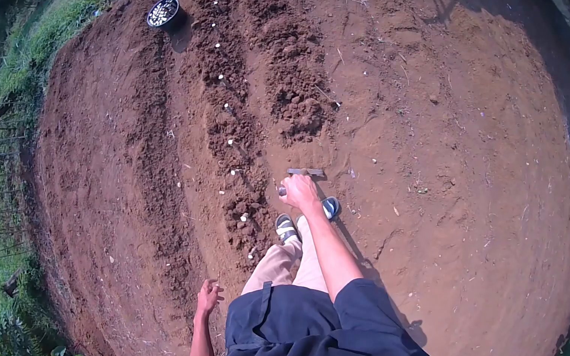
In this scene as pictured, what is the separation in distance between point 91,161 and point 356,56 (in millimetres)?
2298

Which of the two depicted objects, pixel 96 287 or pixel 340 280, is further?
pixel 96 287

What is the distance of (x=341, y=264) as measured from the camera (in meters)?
0.41

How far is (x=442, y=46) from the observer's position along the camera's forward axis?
1.34 m

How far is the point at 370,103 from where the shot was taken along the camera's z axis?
4.143 ft

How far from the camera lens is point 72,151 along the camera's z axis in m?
1.56

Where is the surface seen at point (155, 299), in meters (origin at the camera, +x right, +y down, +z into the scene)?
(-1.078, 1.009, 1.500)

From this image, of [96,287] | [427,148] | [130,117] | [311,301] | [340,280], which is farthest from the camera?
[96,287]

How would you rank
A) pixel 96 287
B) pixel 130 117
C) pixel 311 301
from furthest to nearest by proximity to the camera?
pixel 96 287 > pixel 130 117 > pixel 311 301

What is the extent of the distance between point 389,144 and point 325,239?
3.277 feet

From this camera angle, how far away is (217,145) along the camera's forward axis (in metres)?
1.36

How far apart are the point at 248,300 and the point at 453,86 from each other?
1932mm

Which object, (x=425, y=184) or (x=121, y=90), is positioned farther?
(x=121, y=90)

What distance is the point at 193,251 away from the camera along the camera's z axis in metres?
1.59

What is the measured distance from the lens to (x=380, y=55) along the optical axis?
1272mm

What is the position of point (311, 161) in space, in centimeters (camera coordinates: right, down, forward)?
(15.3, -9.4, 130.2)

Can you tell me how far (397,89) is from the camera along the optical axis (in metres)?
1.28

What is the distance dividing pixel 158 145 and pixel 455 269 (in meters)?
2.43

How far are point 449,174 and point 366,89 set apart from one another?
76.0cm

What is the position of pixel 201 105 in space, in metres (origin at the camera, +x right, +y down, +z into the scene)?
(-0.555, -0.494, 1.429)

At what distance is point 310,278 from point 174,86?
5.467 ft

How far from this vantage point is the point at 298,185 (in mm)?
593

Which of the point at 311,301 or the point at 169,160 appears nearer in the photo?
the point at 311,301
